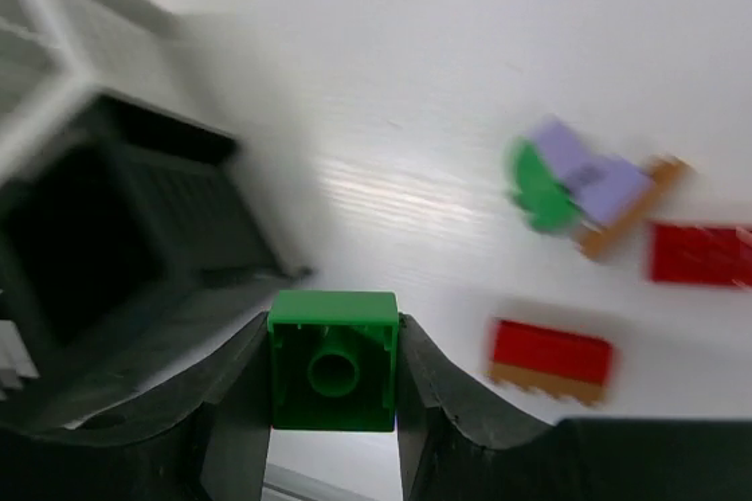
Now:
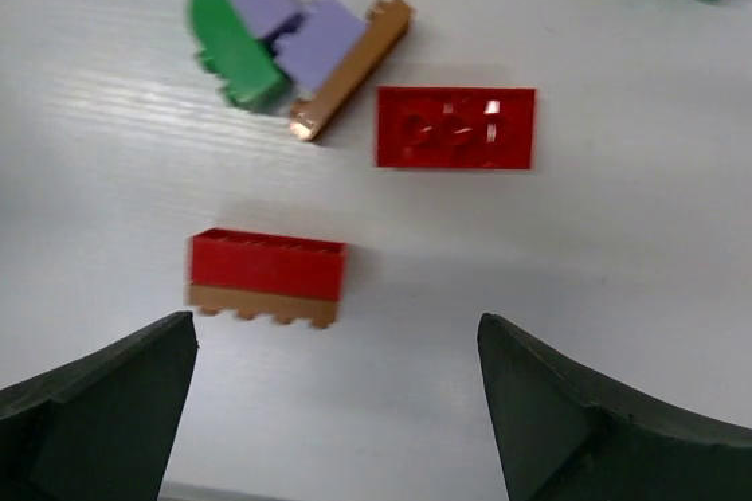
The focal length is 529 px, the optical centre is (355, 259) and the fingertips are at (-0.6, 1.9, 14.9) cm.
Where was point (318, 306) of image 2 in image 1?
[587, 388]
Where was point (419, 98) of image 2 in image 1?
[688, 232]
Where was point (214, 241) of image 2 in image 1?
[514, 330]
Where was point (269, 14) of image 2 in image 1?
[569, 168]
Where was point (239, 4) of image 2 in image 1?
[550, 163]
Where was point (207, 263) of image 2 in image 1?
[505, 348]
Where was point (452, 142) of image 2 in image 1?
[716, 266]
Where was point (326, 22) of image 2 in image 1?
[616, 176]
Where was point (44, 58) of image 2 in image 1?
[382, 187]
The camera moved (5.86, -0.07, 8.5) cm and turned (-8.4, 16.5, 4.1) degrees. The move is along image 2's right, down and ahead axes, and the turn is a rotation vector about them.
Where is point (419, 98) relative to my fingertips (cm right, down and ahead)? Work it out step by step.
Match in image 1: (688, 232)
Lens distortion: small
Corrected for the turn = (688, 232) rotated by (8.4, -16.5, -4.1) degrees = (503, 144)
Disparity in x = 503 − 419 = 84 px
Pixels from centre = 503 − 355 = 148 px
Depth = (focal length × move right − pixels from centre × move ahead) / disparity = (529 × 5.86 − 148 × 8.5) / 84 = (3099.94 − 1258) / 84 = 1841.94 / 84 = 21.9 cm
Right of the camera = (x − centre x) × depth / focal length = (419 − 355) × 21.9 / 529 = 2.6 cm
Down from the camera = (y − centre y) × depth / focal length = (98 − 259) × 21.9 / 529 = -6.7 cm
Offset = (right, down, depth) − fingertips = (2.6, -6.7, 21.9) − (-0.6, 1.9, 14.9) = (3.2, -8.6, 7.0) cm
Would closing now pinch that exact spot? no
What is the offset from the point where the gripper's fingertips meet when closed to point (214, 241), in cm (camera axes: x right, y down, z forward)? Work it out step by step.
Match in image 1: (514, 330)
Lens distortion: small
Corrected for the turn = (514, 330) rotated by (8.4, -16.5, -4.1) degrees = (358, 245)
Disparity in x = 358 − 214 = 144 px
Pixels from centre = 358 − 355 = 3 px
Depth = (focal length × move right − pixels from centre × move ahead) / disparity = (529 × 5.86 − 3 × 8.5) / 144 = (3099.94 − 25.5) / 144 = 3074.44 / 144 = 21.4 cm
Right of the camera = (x − centre x) × depth / focal length = (214 − 355) × 21.4 / 529 = -5.7 cm
Down from the camera = (y − centre y) × depth / focal length = (241 − 259) × 21.4 / 529 = -0.7 cm
Offset = (right, down, depth) − fingertips = (-5.7, -0.7, 21.4) − (-0.6, 1.9, 14.9) = (-5.1, -2.6, 6.5) cm
Would closing now pinch that exact spot? no
